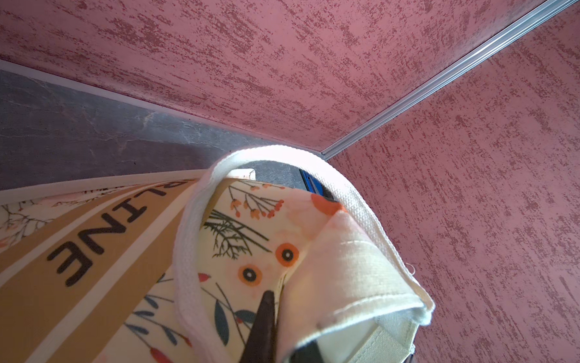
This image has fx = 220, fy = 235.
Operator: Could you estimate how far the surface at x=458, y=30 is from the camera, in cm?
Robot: 56.2
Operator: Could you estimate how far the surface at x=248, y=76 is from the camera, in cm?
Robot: 45.0
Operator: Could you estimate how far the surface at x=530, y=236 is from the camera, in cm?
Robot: 62.9
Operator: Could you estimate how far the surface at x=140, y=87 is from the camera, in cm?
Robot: 38.6
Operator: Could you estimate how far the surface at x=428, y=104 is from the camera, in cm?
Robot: 77.5
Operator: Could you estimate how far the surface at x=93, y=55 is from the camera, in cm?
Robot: 31.2
